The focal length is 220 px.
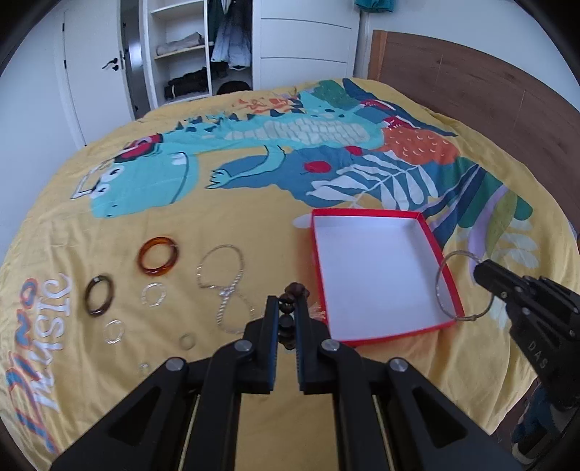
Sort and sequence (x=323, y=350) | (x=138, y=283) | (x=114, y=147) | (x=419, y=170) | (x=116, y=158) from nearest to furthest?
(x=323, y=350) < (x=138, y=283) < (x=419, y=170) < (x=116, y=158) < (x=114, y=147)

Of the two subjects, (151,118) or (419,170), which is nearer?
(419,170)

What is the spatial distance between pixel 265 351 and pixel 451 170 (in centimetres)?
60.0

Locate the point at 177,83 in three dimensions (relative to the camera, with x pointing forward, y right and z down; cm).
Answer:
(111.3, -77.0, -113.1)

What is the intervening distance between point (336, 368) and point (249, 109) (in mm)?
922

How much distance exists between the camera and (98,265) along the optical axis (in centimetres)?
30.6

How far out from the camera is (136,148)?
579 mm

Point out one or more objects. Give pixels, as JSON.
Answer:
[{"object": "thin silver wire bangle", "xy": [457, 286]}]

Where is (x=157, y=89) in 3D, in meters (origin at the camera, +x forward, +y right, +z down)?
(1.009, -0.853, -1.020)

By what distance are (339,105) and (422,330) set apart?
89.0 centimetres

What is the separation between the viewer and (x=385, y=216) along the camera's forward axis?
0.36 m

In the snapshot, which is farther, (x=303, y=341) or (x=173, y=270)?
(x=173, y=270)

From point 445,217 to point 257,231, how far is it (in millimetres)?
379

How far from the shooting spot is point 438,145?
0.47 metres

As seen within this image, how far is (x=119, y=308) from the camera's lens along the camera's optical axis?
0.869 feet

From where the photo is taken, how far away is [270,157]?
503mm

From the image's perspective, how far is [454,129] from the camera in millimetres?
507

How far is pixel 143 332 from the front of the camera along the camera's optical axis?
248mm
